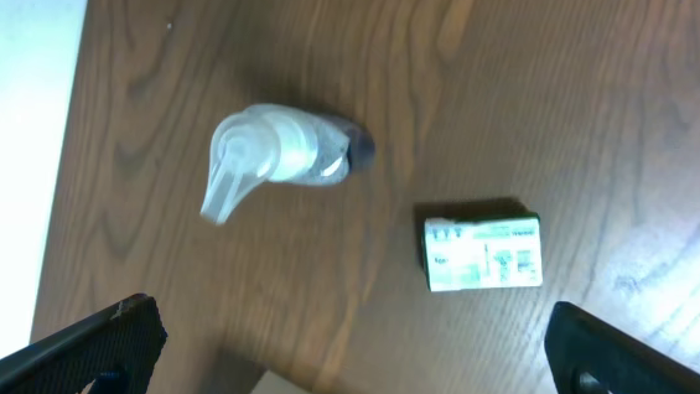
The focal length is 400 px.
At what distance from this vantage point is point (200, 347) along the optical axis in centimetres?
41.7

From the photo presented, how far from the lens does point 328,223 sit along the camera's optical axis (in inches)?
14.36

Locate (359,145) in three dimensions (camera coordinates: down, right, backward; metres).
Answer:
(-0.038, 0.007, -0.299)

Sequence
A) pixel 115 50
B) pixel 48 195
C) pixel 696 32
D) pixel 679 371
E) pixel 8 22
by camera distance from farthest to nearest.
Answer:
pixel 48 195
pixel 115 50
pixel 8 22
pixel 696 32
pixel 679 371

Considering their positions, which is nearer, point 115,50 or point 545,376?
point 545,376

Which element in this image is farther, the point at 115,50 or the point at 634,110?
the point at 115,50

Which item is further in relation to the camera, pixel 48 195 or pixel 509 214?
pixel 48 195

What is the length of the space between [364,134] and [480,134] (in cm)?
9.3

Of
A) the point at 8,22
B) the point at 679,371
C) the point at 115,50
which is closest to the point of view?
the point at 679,371

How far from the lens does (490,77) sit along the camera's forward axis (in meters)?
0.315

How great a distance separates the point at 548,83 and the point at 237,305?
0.341 metres

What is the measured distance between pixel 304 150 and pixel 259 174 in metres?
0.038

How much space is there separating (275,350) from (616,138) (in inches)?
13.81

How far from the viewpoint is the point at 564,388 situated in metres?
0.091

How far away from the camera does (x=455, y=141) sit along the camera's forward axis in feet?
1.080

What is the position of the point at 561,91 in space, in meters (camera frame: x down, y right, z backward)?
(-0.082, 0.163, -0.306)

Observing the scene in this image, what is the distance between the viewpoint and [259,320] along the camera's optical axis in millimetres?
397

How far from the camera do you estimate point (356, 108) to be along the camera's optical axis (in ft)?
1.122

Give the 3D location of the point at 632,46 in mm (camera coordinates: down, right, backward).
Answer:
(-111, 208, -291)

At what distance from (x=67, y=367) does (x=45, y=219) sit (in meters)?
0.453

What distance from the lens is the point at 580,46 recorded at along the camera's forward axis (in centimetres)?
29.8

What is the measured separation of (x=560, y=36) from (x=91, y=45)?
42.4 centimetres

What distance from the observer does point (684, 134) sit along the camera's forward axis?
0.293 meters
